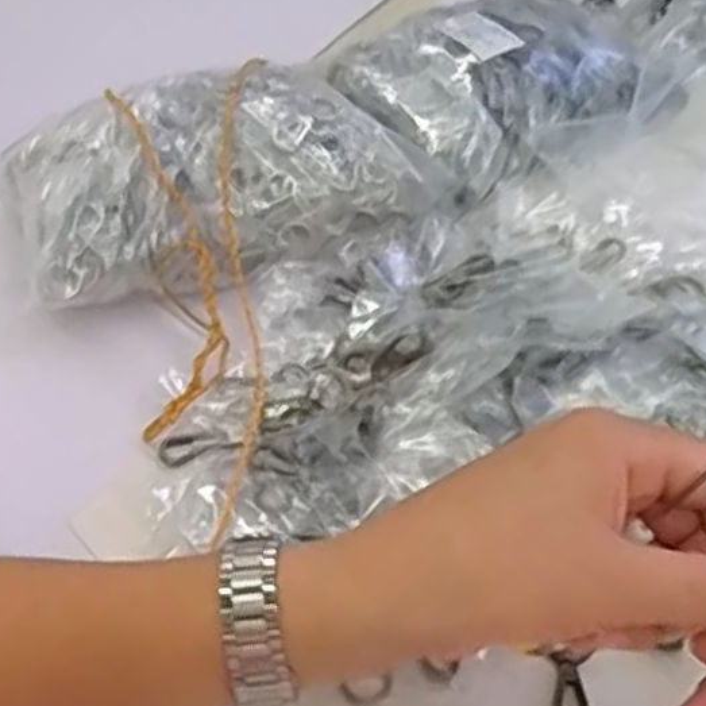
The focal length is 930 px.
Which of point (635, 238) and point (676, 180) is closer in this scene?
point (635, 238)

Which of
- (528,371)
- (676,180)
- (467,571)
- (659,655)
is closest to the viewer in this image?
(467,571)

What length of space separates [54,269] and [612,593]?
32.1 cm

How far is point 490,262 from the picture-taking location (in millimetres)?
557

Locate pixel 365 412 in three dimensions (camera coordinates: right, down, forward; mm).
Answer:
(5, 30, 495)

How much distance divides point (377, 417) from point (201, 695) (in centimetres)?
17.6

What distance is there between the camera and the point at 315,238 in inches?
21.66

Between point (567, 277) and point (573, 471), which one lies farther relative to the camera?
point (567, 277)

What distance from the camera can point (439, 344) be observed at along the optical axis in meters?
0.508

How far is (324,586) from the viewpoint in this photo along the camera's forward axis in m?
0.336

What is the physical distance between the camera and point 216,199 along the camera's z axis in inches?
21.15

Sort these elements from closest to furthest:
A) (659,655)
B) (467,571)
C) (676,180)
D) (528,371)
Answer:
1. (467,571)
2. (659,655)
3. (528,371)
4. (676,180)

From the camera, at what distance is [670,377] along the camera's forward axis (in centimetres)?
49.4

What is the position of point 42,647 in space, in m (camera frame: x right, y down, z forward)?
(-0.115, 0.108, 0.347)

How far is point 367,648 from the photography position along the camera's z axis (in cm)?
33.6

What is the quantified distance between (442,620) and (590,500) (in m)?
0.065

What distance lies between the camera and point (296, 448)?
476 mm

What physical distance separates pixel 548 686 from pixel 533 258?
243 millimetres

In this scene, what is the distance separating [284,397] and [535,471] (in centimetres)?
18.2

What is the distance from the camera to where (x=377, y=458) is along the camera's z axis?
47.2cm

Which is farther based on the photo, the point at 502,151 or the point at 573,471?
the point at 502,151

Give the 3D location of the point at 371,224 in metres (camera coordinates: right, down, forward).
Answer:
(0.010, -0.078, 0.560)

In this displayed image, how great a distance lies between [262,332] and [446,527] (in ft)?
0.714
